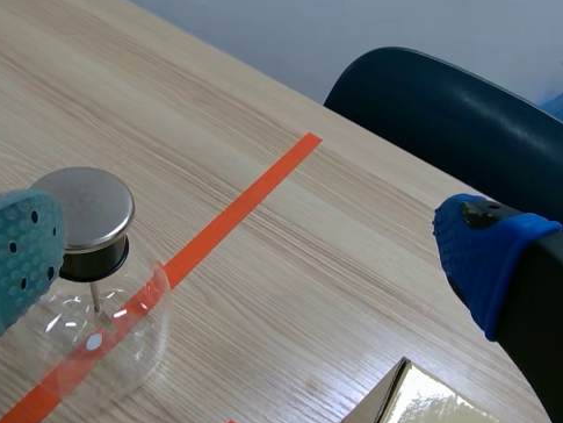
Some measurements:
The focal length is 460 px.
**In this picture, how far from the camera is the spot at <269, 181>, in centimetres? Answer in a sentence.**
The distance between the lens and the spot at <269, 181> is 47.3cm.

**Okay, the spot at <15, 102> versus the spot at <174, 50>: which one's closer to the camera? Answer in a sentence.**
Comparing how far the spot at <15, 102> and the spot at <174, 50> are from the camera, the nearer is the spot at <15, 102>.

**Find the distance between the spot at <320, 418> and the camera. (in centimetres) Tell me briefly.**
Measured from the camera, the spot at <320, 418> is 32.8cm away.

